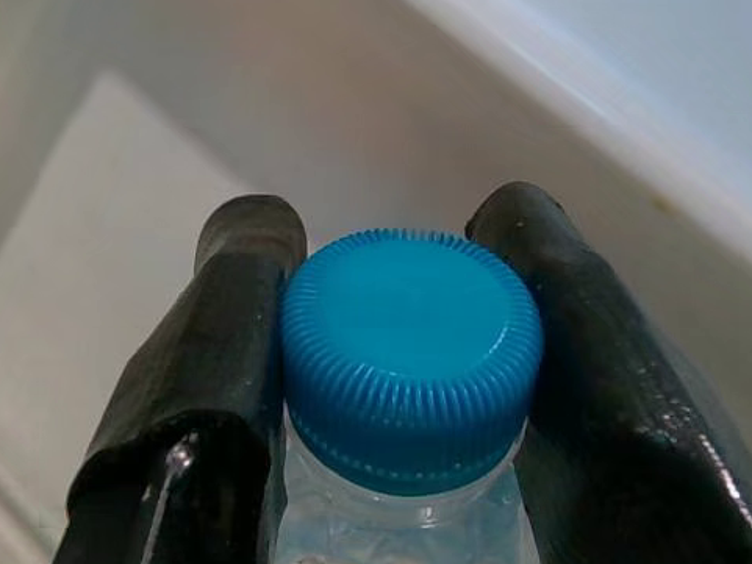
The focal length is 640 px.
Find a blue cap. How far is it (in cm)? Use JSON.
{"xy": [413, 342], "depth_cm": 6.6}
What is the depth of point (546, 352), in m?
0.069
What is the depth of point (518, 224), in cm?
8.6
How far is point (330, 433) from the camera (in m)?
0.065
